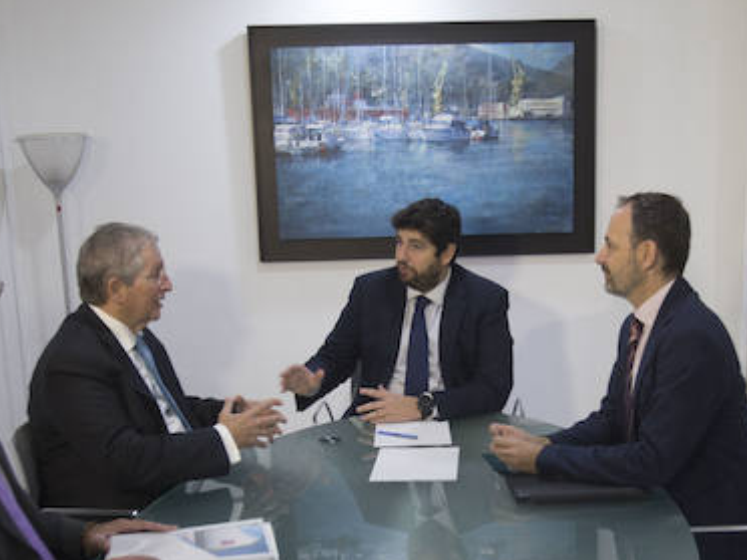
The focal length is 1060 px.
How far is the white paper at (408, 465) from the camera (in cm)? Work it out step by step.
Edge pixels: (372, 465), (458, 465)
Physical size ≈ 22.4 cm
Size in pixels = 458 − 372 = 86 px
Depth = focal length × physical size / size in pixels = 1060 × 22.4 / 86 = 276.1 cm
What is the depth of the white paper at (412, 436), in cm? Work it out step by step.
Edge pixels: (373, 435), (451, 433)
Physical size ≈ 22.4 cm
Size in pixels = √((451 − 373)² + (435 − 433)²) = 78 px
Depth = focal length × physical size / size in pixels = 1060 × 22.4 / 78 = 304.4 cm
